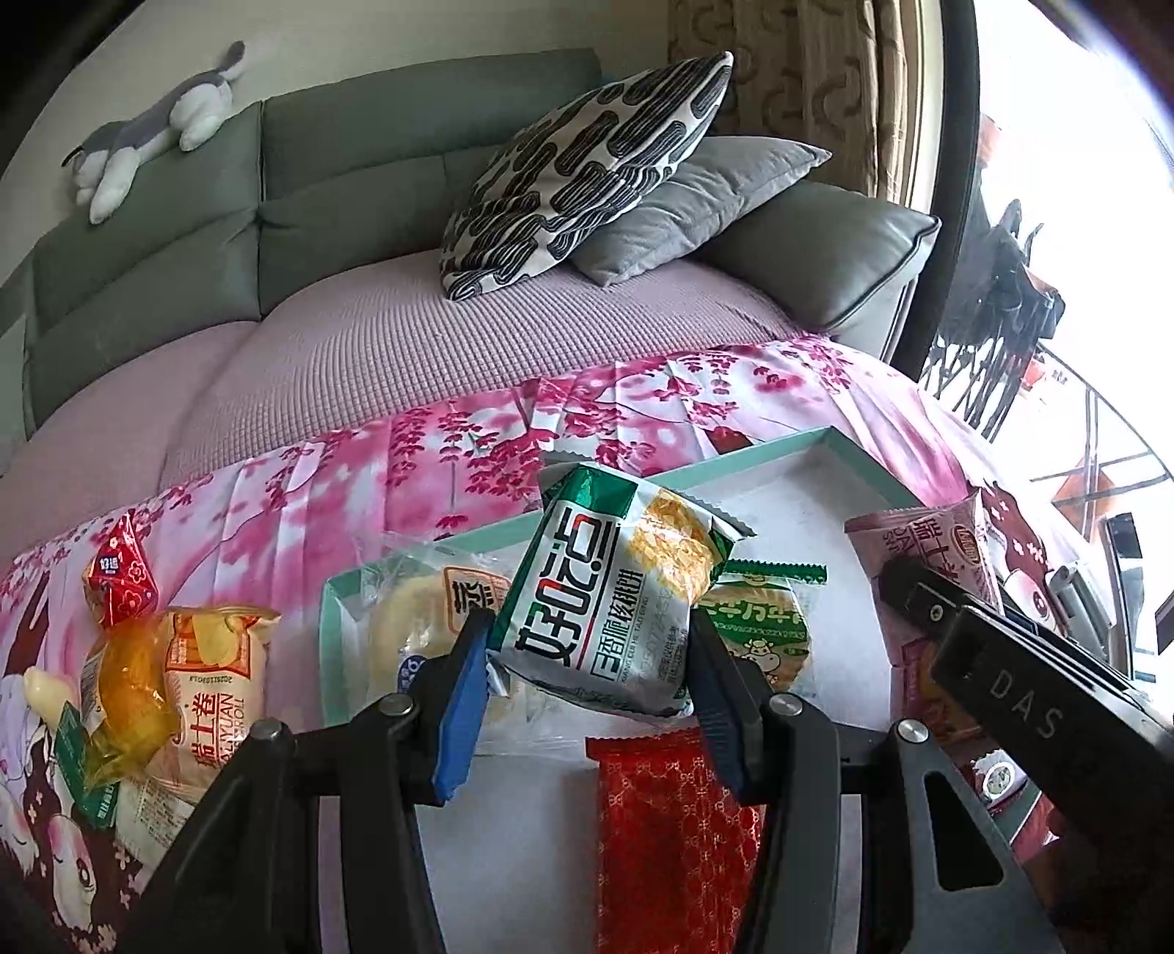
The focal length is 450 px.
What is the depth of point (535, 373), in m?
0.35
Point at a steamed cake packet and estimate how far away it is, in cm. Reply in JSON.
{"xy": [434, 624], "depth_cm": 13.0}
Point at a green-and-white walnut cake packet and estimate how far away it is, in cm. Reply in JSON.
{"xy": [624, 588], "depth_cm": 11.5}
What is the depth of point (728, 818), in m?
0.12
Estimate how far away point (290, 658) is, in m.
0.17
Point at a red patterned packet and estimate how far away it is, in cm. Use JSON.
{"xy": [668, 830], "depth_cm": 11.4}
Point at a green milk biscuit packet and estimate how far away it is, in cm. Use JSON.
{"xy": [764, 624], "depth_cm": 15.9}
